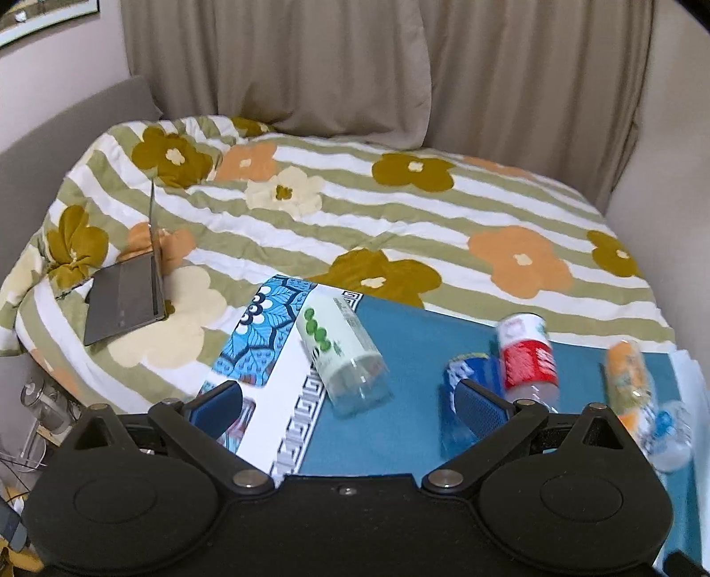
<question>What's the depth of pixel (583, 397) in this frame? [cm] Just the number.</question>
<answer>31.6</answer>
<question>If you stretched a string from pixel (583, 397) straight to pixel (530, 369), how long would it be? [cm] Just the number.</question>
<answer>12.6</answer>
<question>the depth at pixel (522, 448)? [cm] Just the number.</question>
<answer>7.3</answer>
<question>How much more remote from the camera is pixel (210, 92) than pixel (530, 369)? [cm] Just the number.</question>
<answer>85.2</answer>
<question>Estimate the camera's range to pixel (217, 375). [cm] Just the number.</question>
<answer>33.2</answer>
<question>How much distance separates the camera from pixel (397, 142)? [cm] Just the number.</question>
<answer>109.6</answer>
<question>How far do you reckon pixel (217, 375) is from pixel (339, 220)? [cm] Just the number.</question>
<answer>60.3</answer>
